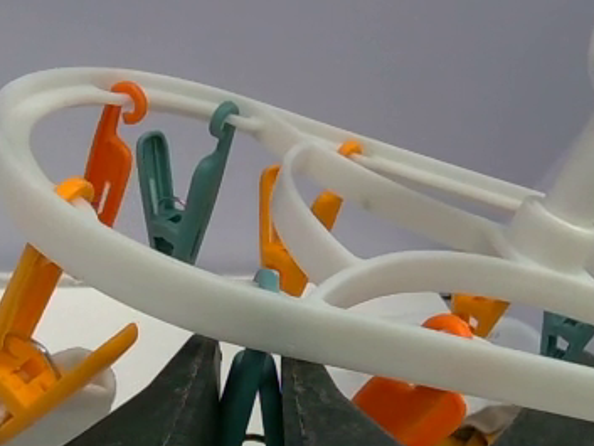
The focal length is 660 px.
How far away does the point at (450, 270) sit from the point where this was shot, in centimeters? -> around 16.5 cm
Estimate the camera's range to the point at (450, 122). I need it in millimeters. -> around 735 mm
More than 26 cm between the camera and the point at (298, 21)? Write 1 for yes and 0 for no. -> 1
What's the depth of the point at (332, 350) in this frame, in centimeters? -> around 12.1 cm
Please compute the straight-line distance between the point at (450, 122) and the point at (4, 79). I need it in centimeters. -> around 45.2 cm
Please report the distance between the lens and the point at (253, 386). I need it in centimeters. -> around 12.4 cm
